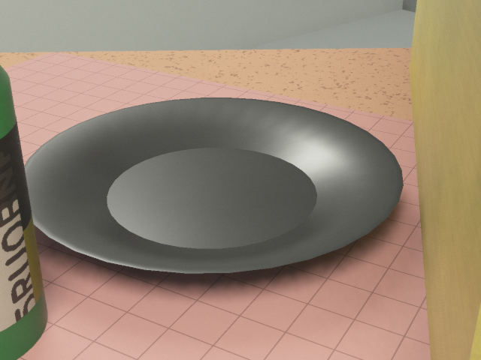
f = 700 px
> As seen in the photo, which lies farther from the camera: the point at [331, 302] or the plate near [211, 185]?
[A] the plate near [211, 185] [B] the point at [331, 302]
A
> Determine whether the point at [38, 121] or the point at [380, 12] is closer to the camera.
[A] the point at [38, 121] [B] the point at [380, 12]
A
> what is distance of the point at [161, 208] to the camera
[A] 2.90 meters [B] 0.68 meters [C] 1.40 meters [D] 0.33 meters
D
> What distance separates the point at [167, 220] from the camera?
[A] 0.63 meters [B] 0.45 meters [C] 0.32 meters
C
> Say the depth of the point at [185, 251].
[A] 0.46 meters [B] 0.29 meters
B
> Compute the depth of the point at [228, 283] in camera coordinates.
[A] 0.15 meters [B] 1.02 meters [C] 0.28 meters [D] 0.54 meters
C
